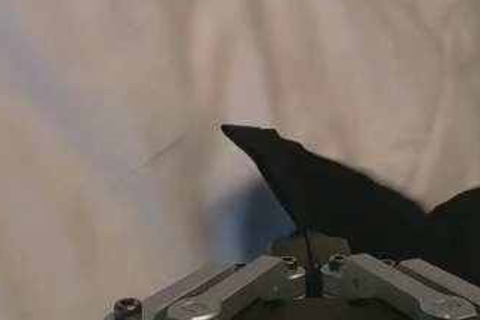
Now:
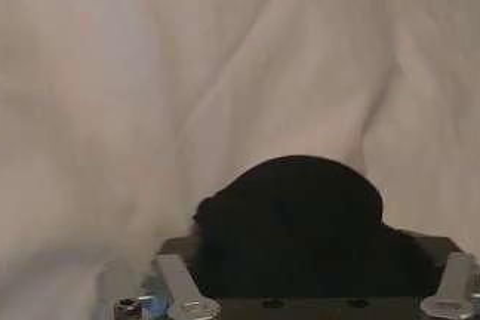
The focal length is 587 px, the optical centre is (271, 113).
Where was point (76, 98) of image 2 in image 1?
[370, 157]
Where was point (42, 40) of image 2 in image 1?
[350, 127]
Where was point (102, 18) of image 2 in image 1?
[368, 115]
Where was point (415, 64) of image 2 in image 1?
out of view
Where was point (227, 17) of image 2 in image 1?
[418, 114]
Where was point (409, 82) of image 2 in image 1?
out of view
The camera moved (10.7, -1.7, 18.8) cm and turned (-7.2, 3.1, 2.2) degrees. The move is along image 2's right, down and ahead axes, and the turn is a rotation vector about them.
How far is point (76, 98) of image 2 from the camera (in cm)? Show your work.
Match in image 1: (370, 157)
Lens distortion: small
Without the rotation = (370, 157) rotated by (7.2, -3.1, -2.2) degrees = (338, 80)
Parallax in x = 338 - 76 = 262 px
Pixels from centre = 338 - 271 = 67 px
Depth = (focal length * move right - pixels from centre * move ahead) / parallax = (587 * 10.7 - 67 * 18.8) / 262 = (6280.9 - 1259.6) / 262 = 5021.3 / 262 = 19.2 cm
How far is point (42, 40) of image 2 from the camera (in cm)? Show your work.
Match in image 1: (350, 127)
Lens distortion: small
Without the rotation = (350, 127) rotated by (7.2, -3.1, -2.2) degrees = (317, 51)
Parallax in x = 317 - 42 = 275 px
Pixels from centre = 317 - 271 = 46 px
Depth = (focal length * move right - pixels from centre * move ahead) / parallax = (587 * 10.7 - 46 * 18.8) / 275 = (6280.9 - 864.8) / 275 = 5416.1 / 275 = 19.7 cm
